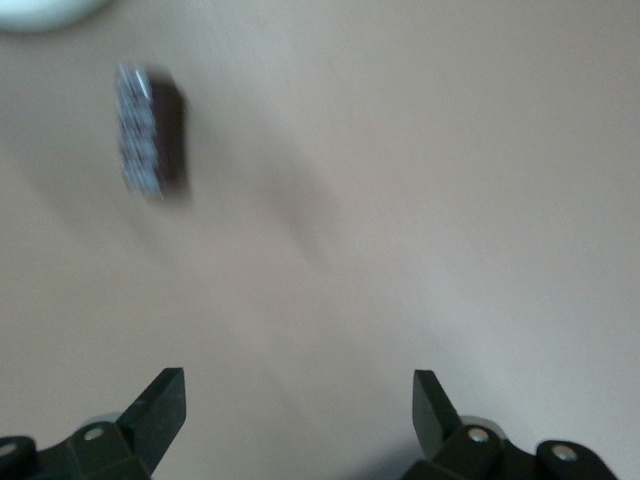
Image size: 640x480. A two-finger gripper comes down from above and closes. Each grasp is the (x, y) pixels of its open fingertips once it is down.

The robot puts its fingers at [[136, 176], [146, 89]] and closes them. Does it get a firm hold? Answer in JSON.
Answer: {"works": false, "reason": "too_narrow"}

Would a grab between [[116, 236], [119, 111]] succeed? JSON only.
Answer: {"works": false, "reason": "finger_hits_object"}

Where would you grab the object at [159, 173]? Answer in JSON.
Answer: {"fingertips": [[116, 134], [198, 141]]}

